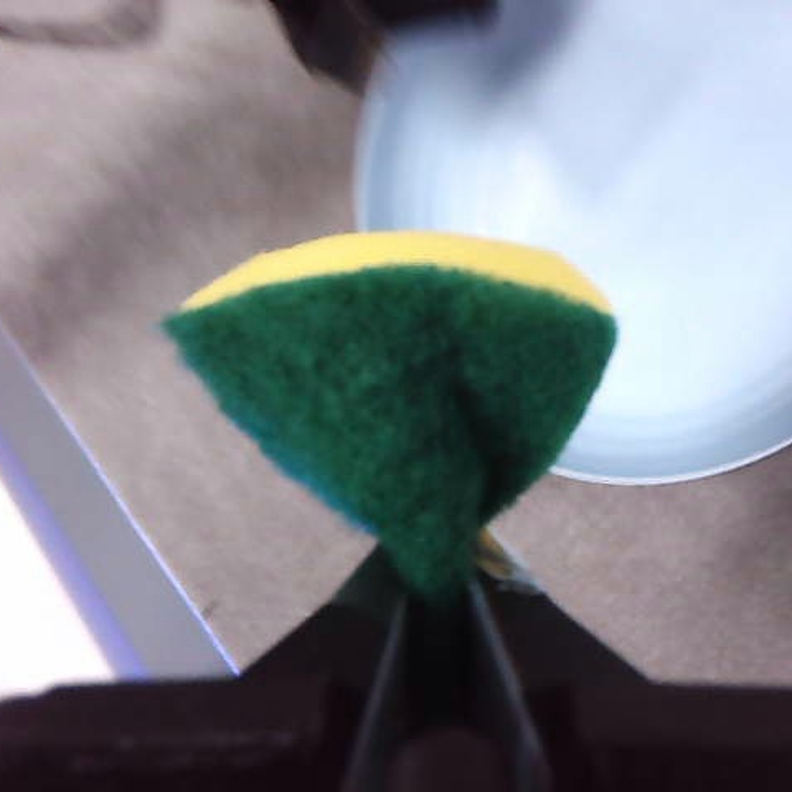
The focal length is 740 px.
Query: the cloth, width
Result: 1.8 inches
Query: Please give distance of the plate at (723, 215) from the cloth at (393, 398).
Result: 9.6 inches
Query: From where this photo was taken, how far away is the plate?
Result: 11.5 inches
